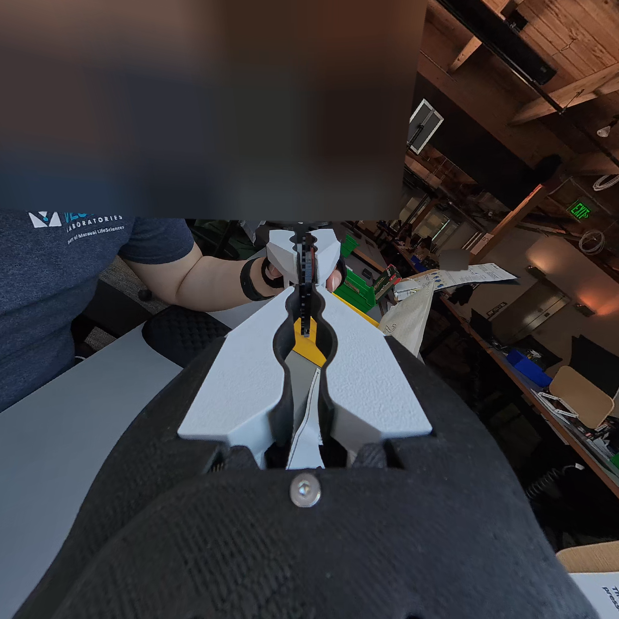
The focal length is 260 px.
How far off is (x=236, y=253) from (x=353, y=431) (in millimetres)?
1140

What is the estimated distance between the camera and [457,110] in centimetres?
408.8

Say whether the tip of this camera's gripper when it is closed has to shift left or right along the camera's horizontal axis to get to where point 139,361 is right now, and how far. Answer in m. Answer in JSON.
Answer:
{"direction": "left", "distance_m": 0.241}

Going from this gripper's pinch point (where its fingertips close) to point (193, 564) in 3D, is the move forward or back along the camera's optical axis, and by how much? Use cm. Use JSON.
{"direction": "back", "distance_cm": 11.2}

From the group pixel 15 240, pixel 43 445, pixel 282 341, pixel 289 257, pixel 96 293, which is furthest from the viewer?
pixel 96 293

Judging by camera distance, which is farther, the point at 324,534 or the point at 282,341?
the point at 282,341

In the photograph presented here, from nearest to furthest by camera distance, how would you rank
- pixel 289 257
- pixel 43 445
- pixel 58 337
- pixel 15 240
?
1. pixel 289 257
2. pixel 15 240
3. pixel 43 445
4. pixel 58 337

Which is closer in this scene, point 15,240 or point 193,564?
point 193,564

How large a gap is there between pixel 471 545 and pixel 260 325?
81mm

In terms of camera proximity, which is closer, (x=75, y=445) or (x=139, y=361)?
(x=75, y=445)

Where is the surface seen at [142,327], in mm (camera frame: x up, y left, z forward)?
(-28, 264, 412)

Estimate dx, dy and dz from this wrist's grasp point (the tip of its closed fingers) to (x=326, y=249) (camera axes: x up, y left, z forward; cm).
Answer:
(3.4, -1.5, 5.2)

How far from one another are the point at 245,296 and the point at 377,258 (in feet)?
6.143

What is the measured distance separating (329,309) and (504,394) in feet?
8.184

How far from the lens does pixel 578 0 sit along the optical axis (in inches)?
93.06

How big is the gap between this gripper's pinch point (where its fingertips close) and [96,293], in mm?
549

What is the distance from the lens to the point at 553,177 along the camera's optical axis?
4265mm

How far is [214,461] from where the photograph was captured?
59 mm

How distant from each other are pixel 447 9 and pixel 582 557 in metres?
4.286

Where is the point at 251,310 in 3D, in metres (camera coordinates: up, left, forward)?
(-0.002, 0.138, 0.621)

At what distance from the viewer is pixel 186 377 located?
7.9 centimetres

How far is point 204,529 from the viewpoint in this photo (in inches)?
1.78

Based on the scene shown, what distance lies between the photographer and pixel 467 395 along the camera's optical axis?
3150 millimetres

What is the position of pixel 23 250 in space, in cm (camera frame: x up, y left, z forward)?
(5.3, 25.4, 23.1)

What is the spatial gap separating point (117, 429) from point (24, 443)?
0.234 feet

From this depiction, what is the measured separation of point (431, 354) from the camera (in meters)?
3.708

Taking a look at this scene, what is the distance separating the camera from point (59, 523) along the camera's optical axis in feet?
0.720
